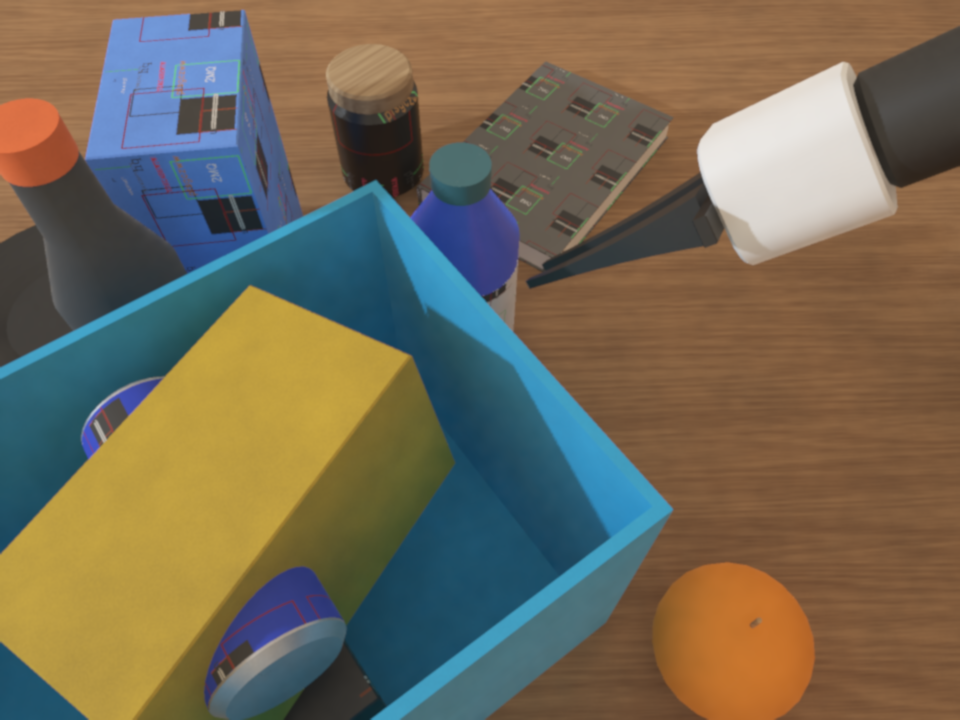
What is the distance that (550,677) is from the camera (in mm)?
401

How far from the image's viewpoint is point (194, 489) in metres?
0.275

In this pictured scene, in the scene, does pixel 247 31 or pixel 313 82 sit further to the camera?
pixel 313 82

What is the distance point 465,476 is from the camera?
18.03 inches

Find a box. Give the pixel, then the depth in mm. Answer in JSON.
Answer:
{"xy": [191, 134], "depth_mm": 363}

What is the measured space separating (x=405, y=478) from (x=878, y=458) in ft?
1.017

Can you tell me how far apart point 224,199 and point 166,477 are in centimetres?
16.5

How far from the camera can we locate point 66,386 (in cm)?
32.4

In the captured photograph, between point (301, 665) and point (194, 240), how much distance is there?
0.782 ft

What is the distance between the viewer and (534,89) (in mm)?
617

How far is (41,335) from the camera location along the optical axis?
20.07 inches

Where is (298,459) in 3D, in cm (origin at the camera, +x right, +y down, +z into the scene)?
(-6.6, 3.6, 27.6)

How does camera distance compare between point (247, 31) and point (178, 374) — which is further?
point (247, 31)

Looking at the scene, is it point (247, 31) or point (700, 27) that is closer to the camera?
point (247, 31)

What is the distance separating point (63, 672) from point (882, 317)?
513 millimetres

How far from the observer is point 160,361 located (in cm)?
34.8

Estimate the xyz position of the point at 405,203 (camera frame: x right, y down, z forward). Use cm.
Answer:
(-5.7, -11.9, 57.9)

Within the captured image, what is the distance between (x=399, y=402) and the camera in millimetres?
300
